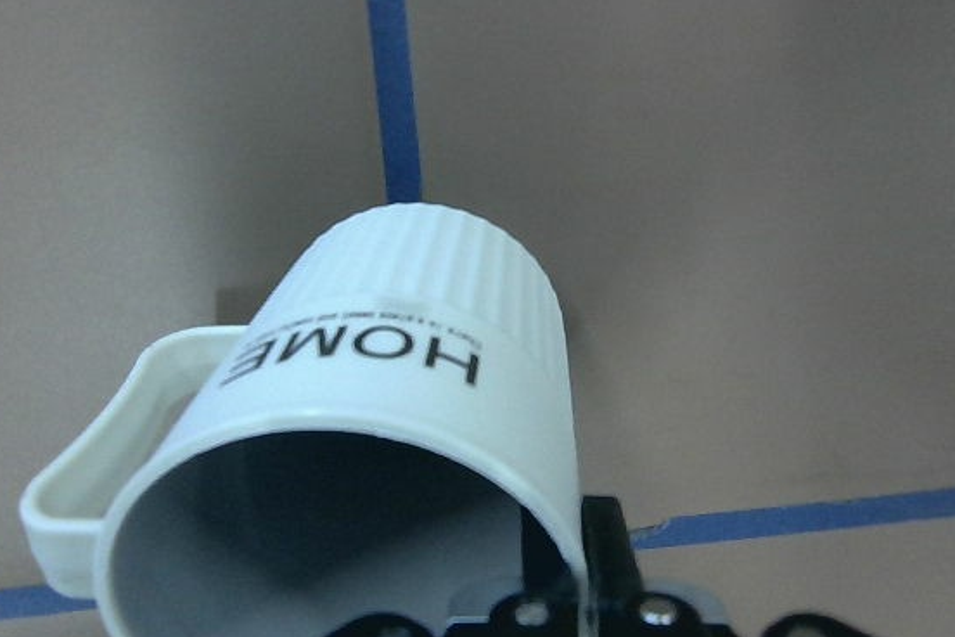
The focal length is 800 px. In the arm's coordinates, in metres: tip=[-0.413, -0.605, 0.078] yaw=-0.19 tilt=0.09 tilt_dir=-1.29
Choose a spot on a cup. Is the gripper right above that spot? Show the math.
Cup: at (196, 539)
Spot straight below the gripper: (536, 404)
Gap right in the image ≈ -0.076 m
Gap up in the image ≈ 0.001 m
Image right, in the arm's axes = (cos(yaw), sin(yaw)) = (cos(-0.19), sin(-0.19)) = (0.982, -0.189)
Image up, in the arm's axes = (-sin(yaw), cos(yaw)) = (0.189, 0.982)
Move = gap right · image right + gap up · image up = -0.076 · (0.982, -0.189) + 0.001 · (0.189, 0.982) = (-0.074, 0.015) m
Target = tip + move = (-0.413, -0.605) + (-0.074, 0.015) = (-0.487, -0.590) m
Distance to move = √((-0.074)² + 0.015²) = 0.076 m
Lined up (within 0.02 m)? 0.076 ≥ 0.02, so no
